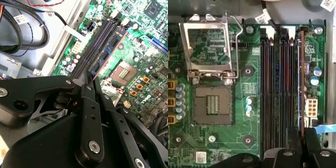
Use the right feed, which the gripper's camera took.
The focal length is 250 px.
Query: How wide do my fingers need to spread to hold the empty processor socket located at (211,105)? Tell me briefly.
Result: For the empty processor socket located at (211,105), the width is 4.0 centimetres.
Query: How far off is the empty processor socket located at (211,105) from whoever took this picture? Tell me briefly.
Result: The empty processor socket located at (211,105) appears at a camera distance of 26.8 centimetres.
